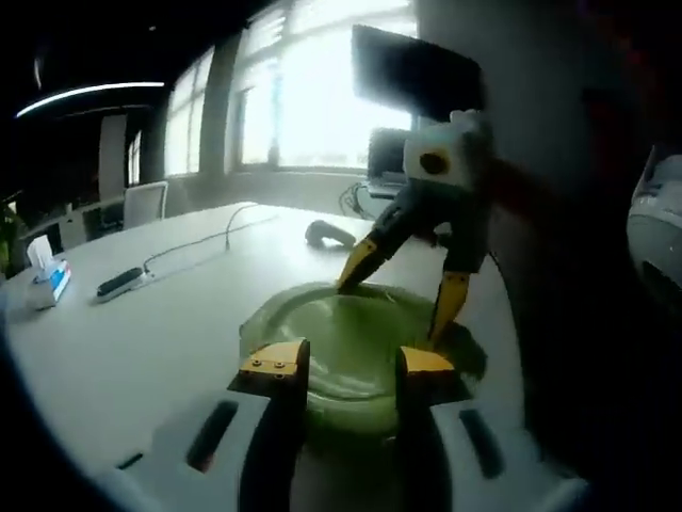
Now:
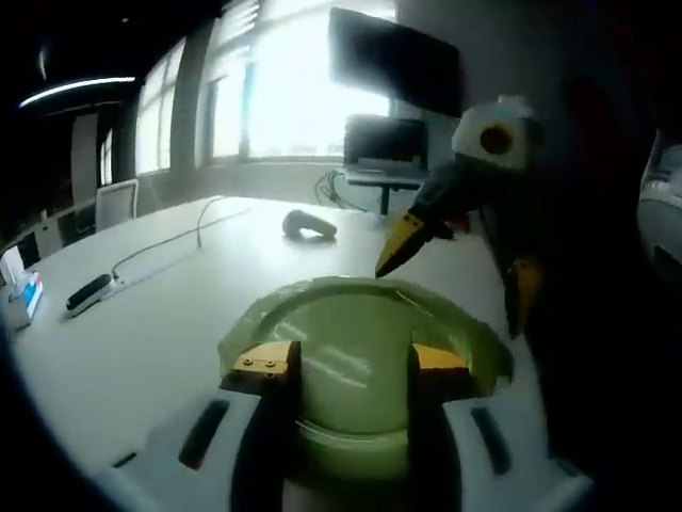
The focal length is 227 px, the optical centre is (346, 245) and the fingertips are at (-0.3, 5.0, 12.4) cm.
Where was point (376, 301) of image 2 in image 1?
[371, 303]
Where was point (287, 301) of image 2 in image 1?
[294, 300]
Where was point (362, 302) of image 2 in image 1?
[359, 304]
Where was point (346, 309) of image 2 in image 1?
[346, 310]
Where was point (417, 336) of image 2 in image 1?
[405, 339]
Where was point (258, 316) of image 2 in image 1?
[268, 313]
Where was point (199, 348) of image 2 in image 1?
[220, 339]
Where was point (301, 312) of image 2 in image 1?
[306, 310]
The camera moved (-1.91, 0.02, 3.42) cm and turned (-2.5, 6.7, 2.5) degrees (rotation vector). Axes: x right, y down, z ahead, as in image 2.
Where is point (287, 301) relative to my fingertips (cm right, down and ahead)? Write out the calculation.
Same point in image 1: (294, 300)
Lens distortion: too large to triangulate
Depth ≈ 15.0 cm
Right of the camera ≈ -4.1 cm
Down from the camera ≈ 3.9 cm
Offset = (right, down, depth) - fingertips = (-4.1, 3.9, 15.0) - (-0.3, 5.0, 12.4) = (-3.8, -1.1, 2.6) cm
Would closing now pinch that exact spot? no
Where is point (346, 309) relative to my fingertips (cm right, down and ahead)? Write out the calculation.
Same point in image 1: (346, 310)
Lens distortion: small
With the camera's turn undone = (346, 310) rotated by (2.5, -6.7, -2.5) degrees = (322, 300)
Parallax in x = 322 - 346 = -24 px
Pixels from centre = 322 - 346 = -24 px
Depth = (focal length × move right - pixels from centre × move ahead) / parallax = (227 × (-1.91) - (-24) × 3.42) / (-24) = (-433.57 - (-82.08)) / (-24) = -351.49 / (-24) = 14.6 cm
Right of the camera ≈ 0.0 cm
Down from the camera ≈ 4.3 cm
Offset = (right, down, depth) - fingertips = (0.0, 4.3, 14.6) - (-0.3, 5.0, 12.4) = (0.3, -0.7, 2.2) cm
Would closing now pinch that exact spot? no
